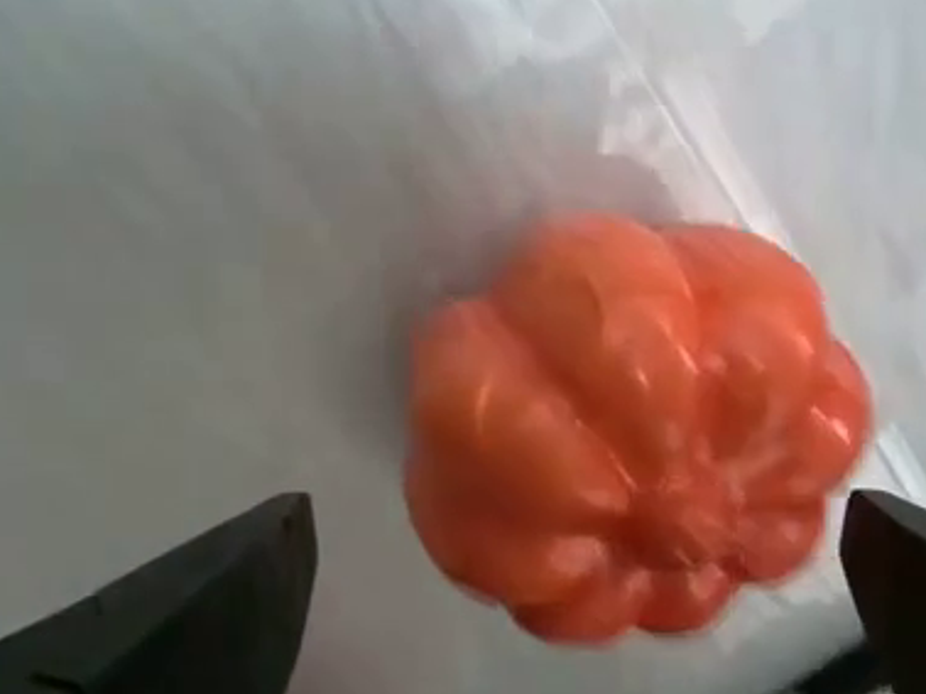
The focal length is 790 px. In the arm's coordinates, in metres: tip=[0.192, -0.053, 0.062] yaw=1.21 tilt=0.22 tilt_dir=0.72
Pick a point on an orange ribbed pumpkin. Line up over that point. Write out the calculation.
Orange ribbed pumpkin: pixel (633, 427)
Going straight down, the gripper lands at: (571, 509)
Gap right in the image ≈ 0.009 m
Gap up in the image ≈ 0.011 m
Image right, in the arm's axes = (cos(yaw), sin(yaw)) = (cos(1.21), sin(1.21)) = (0.353, 0.936)
Image up, in the arm's axes = (-sin(yaw), cos(yaw)) = (-0.936, 0.353)
Move = gap right × image right + gap up × image up = 0.009 × (0.353, 0.936) + 0.011 × (-0.936, 0.353) = (-0.007, 0.012) m
New position = tip + move = (0.192, -0.053) + (-0.007, 0.012) = (0.185, -0.041) m
Length of the move = √((-0.007)² + 0.012²) = 0.014 m
Already lined up (within 0.02 m)? 0.014 < 0.02, so yes
